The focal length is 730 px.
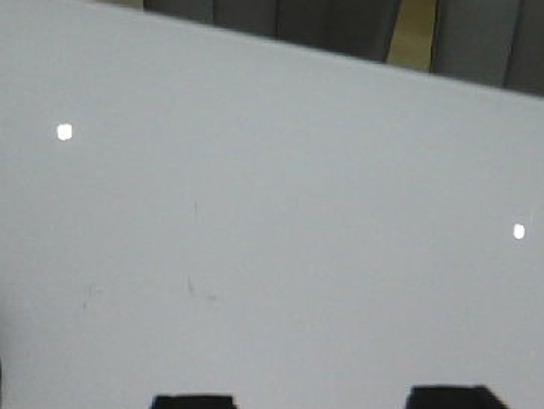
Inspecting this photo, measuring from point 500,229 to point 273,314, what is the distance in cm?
22.4

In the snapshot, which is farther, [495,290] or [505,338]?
[495,290]

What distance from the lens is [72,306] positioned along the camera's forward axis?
1.804 feet

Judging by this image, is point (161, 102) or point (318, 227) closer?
point (318, 227)

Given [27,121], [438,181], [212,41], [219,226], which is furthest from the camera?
[212,41]

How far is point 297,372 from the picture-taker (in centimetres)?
50.1

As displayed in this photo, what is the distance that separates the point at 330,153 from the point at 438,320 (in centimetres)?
23.4

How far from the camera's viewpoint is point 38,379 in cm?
49.4

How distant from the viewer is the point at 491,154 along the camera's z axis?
0.720 meters

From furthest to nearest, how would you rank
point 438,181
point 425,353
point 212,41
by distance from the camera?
point 212,41, point 438,181, point 425,353

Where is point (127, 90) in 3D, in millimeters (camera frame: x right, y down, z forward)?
(-154, -121, 802)

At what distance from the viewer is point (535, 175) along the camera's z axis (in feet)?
2.269

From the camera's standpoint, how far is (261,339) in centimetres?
52.4

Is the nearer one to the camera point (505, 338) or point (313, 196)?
point (505, 338)

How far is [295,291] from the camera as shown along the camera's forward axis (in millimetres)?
564

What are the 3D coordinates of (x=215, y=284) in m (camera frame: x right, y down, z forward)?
(-0.044, 0.062, 0.571)

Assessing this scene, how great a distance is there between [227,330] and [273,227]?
0.124 m

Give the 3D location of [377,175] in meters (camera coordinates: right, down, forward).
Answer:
(0.101, -0.028, 0.690)

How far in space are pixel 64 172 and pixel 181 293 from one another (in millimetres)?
197

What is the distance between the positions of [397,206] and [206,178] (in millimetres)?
178

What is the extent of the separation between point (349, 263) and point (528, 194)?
199 mm

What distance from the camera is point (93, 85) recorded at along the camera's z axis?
80.6 centimetres

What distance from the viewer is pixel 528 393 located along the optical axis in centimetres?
48.8
